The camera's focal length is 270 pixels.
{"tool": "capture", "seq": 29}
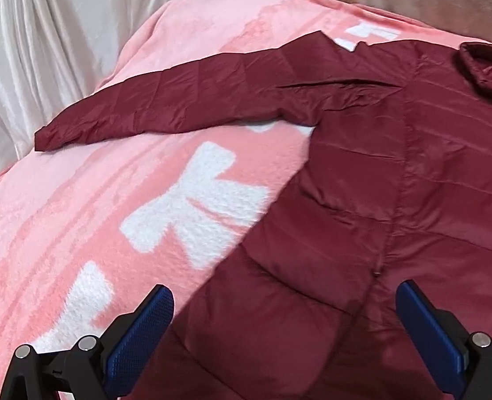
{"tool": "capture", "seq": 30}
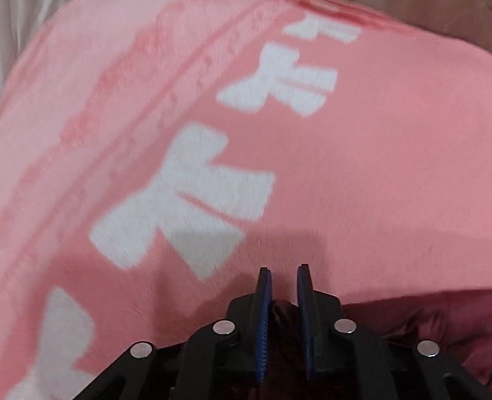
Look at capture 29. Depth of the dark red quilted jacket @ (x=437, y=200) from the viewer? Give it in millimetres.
~153 millimeters

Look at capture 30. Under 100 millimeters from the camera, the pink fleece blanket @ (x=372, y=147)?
nope

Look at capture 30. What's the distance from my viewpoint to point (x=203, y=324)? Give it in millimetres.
~116 millimeters

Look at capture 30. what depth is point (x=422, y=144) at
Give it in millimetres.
~185 millimeters

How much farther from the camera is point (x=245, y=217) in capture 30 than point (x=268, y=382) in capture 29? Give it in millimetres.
47 millimeters

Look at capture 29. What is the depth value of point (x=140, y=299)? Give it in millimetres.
~158 millimeters

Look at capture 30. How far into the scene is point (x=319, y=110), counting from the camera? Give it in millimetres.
~209 millimeters

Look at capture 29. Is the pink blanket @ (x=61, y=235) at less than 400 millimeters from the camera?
yep

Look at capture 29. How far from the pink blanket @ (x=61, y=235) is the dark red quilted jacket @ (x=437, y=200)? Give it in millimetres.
~308 millimeters

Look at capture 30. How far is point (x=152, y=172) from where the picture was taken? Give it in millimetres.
~172 millimeters

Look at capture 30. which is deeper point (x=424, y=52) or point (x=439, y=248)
point (x=424, y=52)

